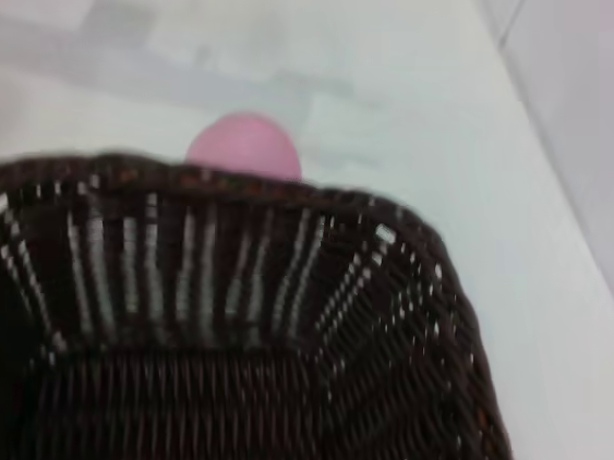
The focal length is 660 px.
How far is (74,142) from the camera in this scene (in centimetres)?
48.3

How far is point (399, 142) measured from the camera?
534 mm

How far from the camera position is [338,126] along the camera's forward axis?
537 mm

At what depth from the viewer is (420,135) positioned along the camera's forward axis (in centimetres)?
54.4

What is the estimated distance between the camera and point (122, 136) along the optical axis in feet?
1.616

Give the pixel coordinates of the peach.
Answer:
[245,149]

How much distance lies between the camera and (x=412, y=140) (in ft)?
1.766
